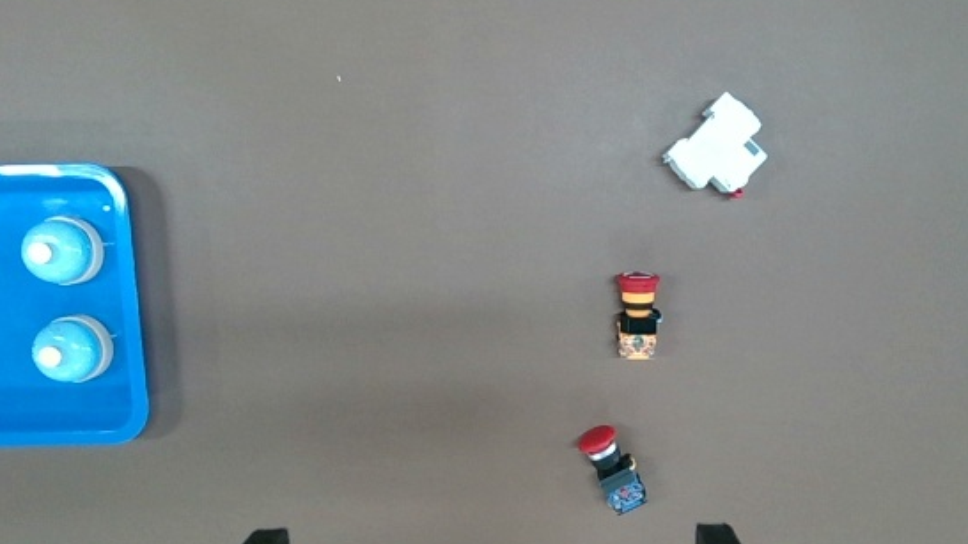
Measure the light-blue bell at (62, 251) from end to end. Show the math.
True size ≈ 6.1 cm
Opposite edges: (62, 217), (62, 284)
Size in pixels = 284 - 217 = 67 px
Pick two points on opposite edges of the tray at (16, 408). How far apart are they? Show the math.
True size ≈ 26.0 cm
Opposite edges: (58, 165), (58, 443)
Size in pixels = 443 - 165 = 278 px
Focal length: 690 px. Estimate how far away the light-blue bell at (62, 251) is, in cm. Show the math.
Depth = focal length * true size / size in pixels = 690 * 6.1 / 67 = 62.8 cm
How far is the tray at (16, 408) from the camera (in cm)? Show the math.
Depth = focal length * true size / size in pixels = 690 * 26.0 / 278 = 64.5 cm
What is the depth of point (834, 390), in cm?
64.7
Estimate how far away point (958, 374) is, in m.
0.642
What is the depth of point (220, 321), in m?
0.657
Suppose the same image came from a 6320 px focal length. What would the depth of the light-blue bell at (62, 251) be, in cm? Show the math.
Depth = focal length * true size / size in pixels = 6320 * 6.1 / 67 = 575.4 cm
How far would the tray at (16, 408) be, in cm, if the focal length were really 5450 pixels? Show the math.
Depth = focal length * true size / size in pixels = 5450 * 26.0 / 278 = 509.7 cm
